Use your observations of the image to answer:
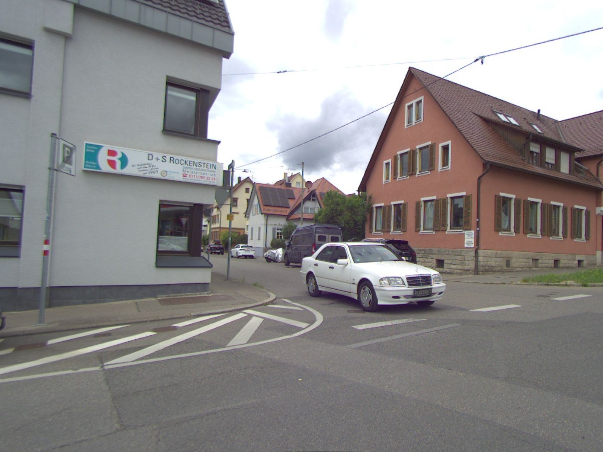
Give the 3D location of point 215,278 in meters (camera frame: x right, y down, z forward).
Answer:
(-3.06, 1.82, 13.51)

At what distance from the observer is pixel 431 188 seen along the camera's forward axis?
18032 millimetres

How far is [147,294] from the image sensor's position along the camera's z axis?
30.4ft

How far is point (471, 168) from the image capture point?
1581 cm

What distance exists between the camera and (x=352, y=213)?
26.9m

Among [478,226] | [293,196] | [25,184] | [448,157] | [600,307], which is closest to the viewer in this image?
[600,307]

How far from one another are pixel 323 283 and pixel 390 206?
12973 mm

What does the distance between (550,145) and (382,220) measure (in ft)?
30.5

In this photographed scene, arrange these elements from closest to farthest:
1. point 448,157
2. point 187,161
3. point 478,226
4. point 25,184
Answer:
point 25,184 → point 187,161 → point 478,226 → point 448,157

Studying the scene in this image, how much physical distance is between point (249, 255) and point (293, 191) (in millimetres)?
12260

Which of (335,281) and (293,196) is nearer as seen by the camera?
(335,281)

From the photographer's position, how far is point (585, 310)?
7.18 meters

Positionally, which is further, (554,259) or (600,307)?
(554,259)

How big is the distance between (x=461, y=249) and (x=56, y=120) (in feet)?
49.0

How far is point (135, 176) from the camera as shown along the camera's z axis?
9.15 m

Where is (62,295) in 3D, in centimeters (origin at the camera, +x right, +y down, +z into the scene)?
(-521, 147, 840)

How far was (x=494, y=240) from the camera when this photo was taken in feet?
52.1

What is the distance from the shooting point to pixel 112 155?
28.8 ft

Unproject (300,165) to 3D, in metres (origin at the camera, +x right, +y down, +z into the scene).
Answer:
(-0.04, -5.22, 33.18)

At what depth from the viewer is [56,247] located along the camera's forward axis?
8.39m

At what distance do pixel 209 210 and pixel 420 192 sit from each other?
10576 mm

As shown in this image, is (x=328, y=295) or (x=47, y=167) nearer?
(x=47, y=167)

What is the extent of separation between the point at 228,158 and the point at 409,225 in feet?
34.5
